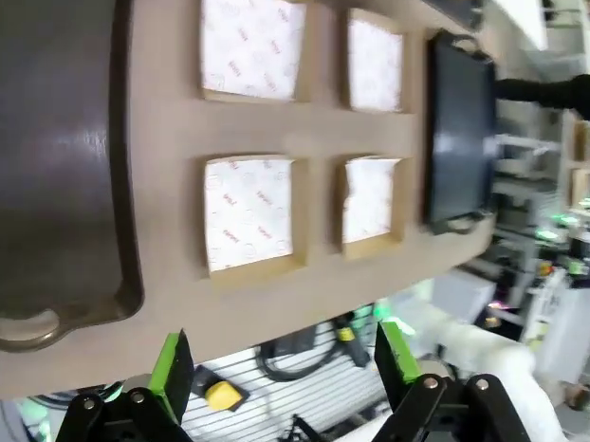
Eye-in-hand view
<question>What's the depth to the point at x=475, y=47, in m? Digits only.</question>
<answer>0.599</answer>
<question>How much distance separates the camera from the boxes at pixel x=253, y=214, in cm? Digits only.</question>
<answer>41.0</answer>
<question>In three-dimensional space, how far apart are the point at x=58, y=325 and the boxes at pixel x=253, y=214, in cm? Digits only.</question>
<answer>25.9</answer>
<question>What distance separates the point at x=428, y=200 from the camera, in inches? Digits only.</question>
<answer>23.1</answer>
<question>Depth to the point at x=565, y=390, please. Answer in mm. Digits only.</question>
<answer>1837</answer>
